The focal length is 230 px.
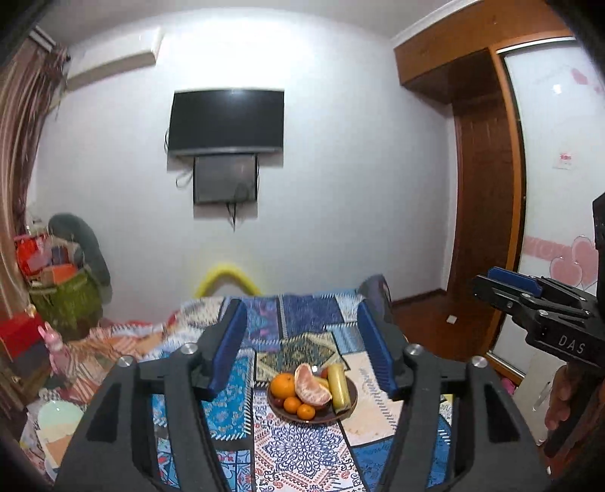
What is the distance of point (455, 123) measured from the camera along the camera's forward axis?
1726 mm

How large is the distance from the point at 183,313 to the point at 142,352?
0.766ft

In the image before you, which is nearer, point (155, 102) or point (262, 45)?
point (155, 102)

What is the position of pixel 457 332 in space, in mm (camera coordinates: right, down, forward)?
(1245, 715, 1486)

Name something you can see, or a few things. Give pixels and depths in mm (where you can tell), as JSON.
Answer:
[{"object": "dark brown plate", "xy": [349, 403], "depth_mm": 361}, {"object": "wooden wardrobe", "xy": [480, 197], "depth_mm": 1619}, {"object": "patchwork bedspread", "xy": [298, 454]}, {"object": "cluttered green basket", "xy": [64, 298]}, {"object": "TV", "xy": [226, 121], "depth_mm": 1215}, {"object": "banana", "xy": [338, 385], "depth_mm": 396}]

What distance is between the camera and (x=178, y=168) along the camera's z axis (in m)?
1.25

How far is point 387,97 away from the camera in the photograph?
1570mm

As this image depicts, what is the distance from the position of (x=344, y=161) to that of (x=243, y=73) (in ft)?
3.13

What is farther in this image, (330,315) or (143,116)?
(143,116)

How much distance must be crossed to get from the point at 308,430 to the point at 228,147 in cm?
137.8

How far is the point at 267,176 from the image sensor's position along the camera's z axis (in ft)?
4.70

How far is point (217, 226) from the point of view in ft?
4.59

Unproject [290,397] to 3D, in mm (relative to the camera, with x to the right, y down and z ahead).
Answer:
(-25, 302, 387)

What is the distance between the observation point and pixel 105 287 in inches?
46.98

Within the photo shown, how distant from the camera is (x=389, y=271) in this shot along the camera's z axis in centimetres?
187.8

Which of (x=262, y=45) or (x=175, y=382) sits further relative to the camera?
(x=262, y=45)

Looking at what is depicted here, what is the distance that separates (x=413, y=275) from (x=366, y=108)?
1514 mm

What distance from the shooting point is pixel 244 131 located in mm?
1261
